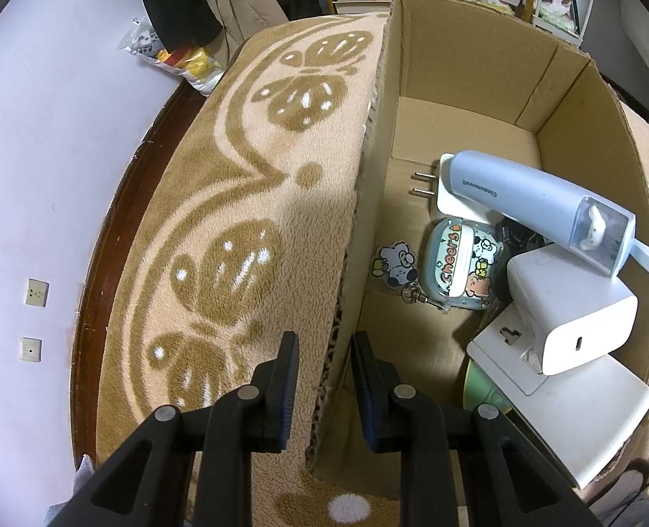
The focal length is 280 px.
Input: distance from camera to the cardboard box at 497,125?
Output: about 18.0 cm
Input: At what distance from the camera does the spot at pixel 234,479 appear?
Output: about 4.3 cm
Input: What distance separates the spot at pixel 225,336 from the camera?
Output: about 19.8 cm
